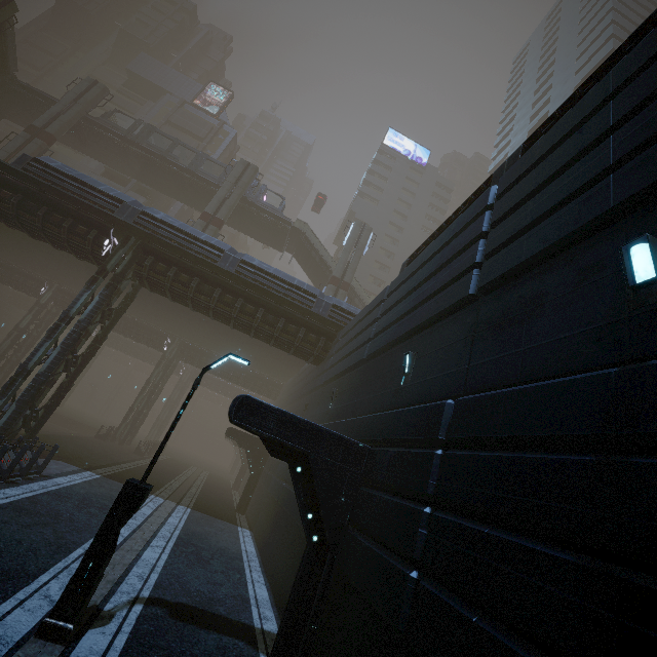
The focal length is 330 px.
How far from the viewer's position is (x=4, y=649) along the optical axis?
4.99 m

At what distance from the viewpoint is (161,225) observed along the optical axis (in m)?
18.6

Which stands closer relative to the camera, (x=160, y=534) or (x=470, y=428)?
(x=470, y=428)

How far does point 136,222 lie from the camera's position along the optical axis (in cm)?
1828

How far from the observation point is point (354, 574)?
645 cm

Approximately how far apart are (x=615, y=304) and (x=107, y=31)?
101060mm

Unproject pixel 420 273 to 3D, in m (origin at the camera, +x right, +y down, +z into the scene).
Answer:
(3.01, -1.80, 10.76)

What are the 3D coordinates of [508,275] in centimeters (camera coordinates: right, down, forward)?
(340, -100, 620)

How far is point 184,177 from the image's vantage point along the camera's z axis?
35.2 metres

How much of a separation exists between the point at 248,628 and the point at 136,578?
319 cm

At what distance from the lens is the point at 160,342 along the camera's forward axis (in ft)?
118

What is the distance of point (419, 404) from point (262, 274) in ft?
46.2

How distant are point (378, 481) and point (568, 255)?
5.67m

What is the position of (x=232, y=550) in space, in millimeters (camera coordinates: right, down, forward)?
(-4084, 9456, 13977)

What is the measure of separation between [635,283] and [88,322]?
20.4 m

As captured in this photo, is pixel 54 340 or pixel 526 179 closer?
pixel 526 179

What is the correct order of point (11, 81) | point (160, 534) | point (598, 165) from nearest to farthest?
point (598, 165) → point (160, 534) → point (11, 81)

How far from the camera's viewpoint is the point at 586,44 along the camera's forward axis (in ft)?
122

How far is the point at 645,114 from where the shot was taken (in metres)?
4.71

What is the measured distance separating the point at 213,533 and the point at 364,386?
1078 centimetres

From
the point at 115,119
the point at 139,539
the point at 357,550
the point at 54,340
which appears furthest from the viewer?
the point at 115,119

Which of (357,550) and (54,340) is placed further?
(54,340)

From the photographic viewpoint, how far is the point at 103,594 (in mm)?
7234
